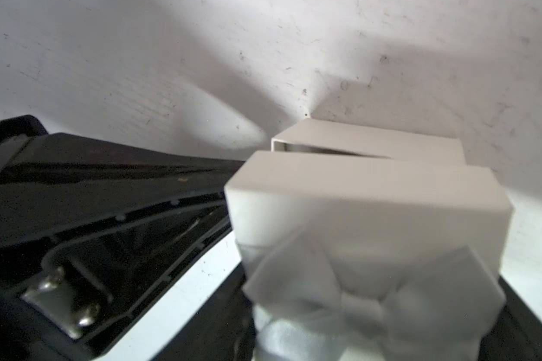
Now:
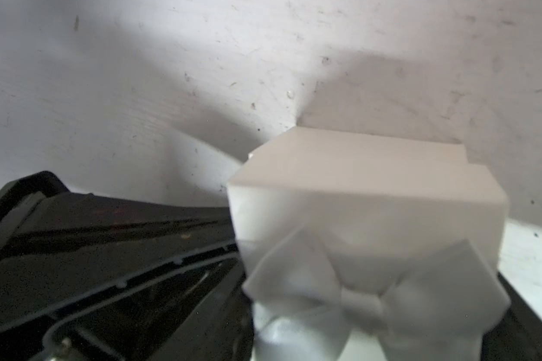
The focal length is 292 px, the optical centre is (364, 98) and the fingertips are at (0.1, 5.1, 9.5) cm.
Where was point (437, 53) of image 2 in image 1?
[491, 66]
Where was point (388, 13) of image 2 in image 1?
[451, 25]
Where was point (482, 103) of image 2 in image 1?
[524, 116]
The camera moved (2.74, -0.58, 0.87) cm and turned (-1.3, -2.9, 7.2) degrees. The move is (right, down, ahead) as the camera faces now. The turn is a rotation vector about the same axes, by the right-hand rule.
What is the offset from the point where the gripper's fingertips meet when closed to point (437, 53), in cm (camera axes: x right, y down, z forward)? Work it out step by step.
In image 1: (491, 66)
Lens distortion: small
Without the rotation = (491, 66) rotated by (1.3, 2.9, -7.2) degrees = (504, 41)
Shift in x = 504 - 437 = 67 px
Pixels from centre = 504 - 364 = 140 px
Depth = (focal length · move right - pixels from centre · move ahead) / shift = (292 · 2.74 - 140 · 0.87) / 67 = (800.08 - 121.8) / 67 = 678.28 / 67 = 10.1 cm
Right of the camera ≈ 2.6 cm
Down from the camera ≈ -1.4 cm
From the fingertips = (right, down, depth) - fingertips = (2.6, -1.4, 10.1) - (0.1, 5.1, 9.5) = (2.5, -6.5, 0.6) cm
Between the fingers? no
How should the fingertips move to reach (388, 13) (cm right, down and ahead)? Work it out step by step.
In image 1: (451, 25)
Lens distortion: small
Without the rotation = (451, 25) rotated by (1.3, 2.9, -7.2) degrees = (457, 5)
Shift in x = 457 - 388 = 69 px
Pixels from centre = 457 - 364 = 93 px
Depth = (focal length · move right - pixels from centre · move ahead) / shift = (292 · 2.74 - 93 · 0.87) / 69 = (800.08 - 80.91) / 69 = 719.17 / 69 = 10.4 cm
Right of the camera ≈ 0.9 cm
Down from the camera ≈ -2.8 cm
From the fingertips = (right, down, depth) - fingertips = (0.9, -2.8, 10.4) - (0.1, 5.1, 9.5) = (0.8, -7.9, 0.9) cm
Between the fingers? no
